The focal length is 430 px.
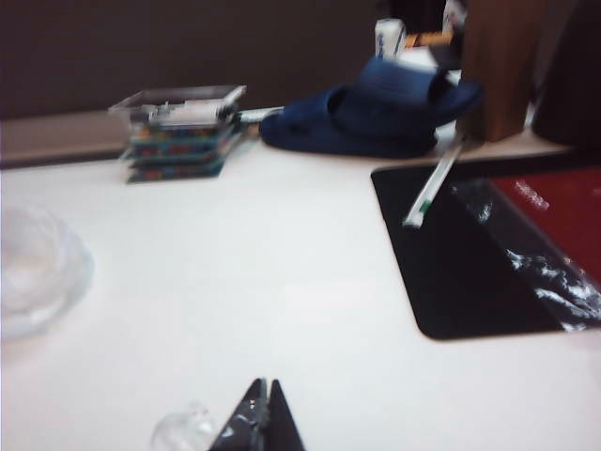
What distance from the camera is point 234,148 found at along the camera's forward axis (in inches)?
26.09

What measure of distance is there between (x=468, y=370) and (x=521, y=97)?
17.43 inches

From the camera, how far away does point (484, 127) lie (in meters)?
0.578

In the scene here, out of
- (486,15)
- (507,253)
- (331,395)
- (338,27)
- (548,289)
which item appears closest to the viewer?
(331,395)

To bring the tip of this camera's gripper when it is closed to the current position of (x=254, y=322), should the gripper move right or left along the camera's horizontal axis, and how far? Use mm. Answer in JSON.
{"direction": "left", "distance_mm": 30}

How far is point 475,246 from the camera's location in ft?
1.230

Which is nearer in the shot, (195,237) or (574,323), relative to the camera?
(574,323)

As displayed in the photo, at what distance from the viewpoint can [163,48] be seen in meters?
0.701

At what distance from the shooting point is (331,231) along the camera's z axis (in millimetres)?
429

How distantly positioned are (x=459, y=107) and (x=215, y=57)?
409 mm

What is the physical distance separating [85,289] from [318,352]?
227 millimetres

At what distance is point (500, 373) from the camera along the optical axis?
267mm

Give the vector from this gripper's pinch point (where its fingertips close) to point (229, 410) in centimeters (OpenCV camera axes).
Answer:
(-3.8, 7.7, 16.7)

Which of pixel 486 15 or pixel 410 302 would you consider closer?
pixel 410 302

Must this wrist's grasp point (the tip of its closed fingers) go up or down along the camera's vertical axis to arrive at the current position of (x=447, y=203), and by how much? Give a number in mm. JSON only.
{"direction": "up", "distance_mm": 59}

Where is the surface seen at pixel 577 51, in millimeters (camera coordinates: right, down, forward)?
(323, -205, 506)

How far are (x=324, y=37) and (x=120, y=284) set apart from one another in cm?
50.4

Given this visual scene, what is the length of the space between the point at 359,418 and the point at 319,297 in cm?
11.1

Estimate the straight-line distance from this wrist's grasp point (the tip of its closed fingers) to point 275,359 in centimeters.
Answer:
20.6

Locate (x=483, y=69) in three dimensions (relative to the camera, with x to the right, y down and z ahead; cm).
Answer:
(22.7, -19.8, 55.1)

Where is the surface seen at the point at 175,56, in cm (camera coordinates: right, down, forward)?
(-21.6, -27.6, 70.8)

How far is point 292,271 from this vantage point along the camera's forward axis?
0.378 m

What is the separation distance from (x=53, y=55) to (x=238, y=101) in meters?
0.311

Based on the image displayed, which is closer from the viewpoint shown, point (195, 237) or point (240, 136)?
point (195, 237)

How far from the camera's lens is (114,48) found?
0.702 metres

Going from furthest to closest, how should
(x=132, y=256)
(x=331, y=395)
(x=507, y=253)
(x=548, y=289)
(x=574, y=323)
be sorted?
(x=132, y=256) → (x=507, y=253) → (x=548, y=289) → (x=574, y=323) → (x=331, y=395)

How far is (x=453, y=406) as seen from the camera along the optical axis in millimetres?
251
